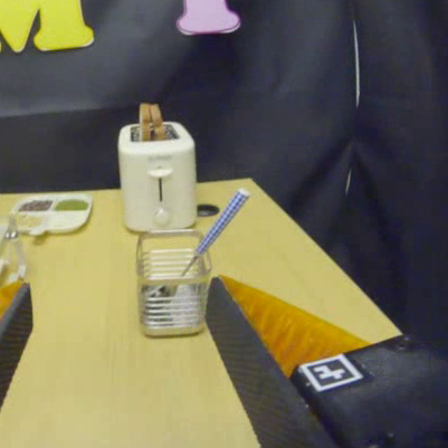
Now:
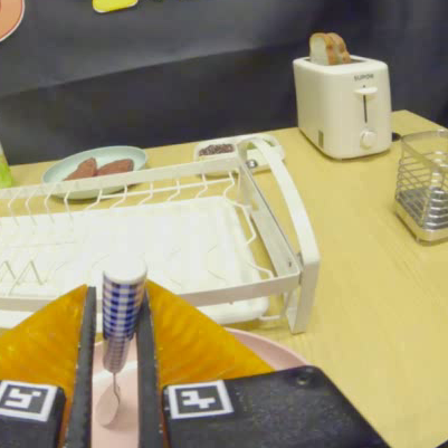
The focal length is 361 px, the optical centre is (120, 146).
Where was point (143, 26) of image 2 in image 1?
[2, 77]
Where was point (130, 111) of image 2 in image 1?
out of view
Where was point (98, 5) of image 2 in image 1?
out of view
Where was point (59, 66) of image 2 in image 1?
out of view
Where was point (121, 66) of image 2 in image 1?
out of view
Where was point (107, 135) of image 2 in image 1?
out of view
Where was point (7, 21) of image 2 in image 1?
out of view
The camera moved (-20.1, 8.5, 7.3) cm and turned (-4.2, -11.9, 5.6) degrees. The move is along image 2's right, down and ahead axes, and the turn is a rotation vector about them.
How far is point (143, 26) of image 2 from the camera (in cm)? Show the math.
Same point in image 1: (2, 77)
Lens distortion: too large to triangulate
Depth by eye ~ 79.9 cm
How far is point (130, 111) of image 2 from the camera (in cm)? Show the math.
Same point in image 1: out of view, so can't triangulate
Depth by eye ~ 85.3 cm
